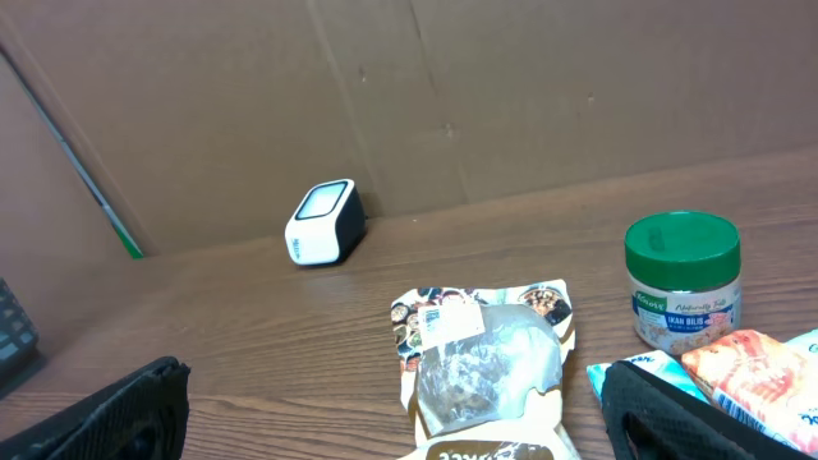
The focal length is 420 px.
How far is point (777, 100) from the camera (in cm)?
46.3
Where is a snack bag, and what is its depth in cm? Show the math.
Pixel: (483, 339)
Endpoints: (401, 379), (561, 369)
Apparent size = sqrt((561 - 401)^2 + (379 - 369)^2) = 160 px
Actual size: about 11.4 cm
Distance = focal length * actual size / apparent size = 420 * 11.4 / 160 = 29.9 cm
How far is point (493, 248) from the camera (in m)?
0.50
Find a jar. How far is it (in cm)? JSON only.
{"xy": [683, 243], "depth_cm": 26.8}
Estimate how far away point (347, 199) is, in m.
0.61
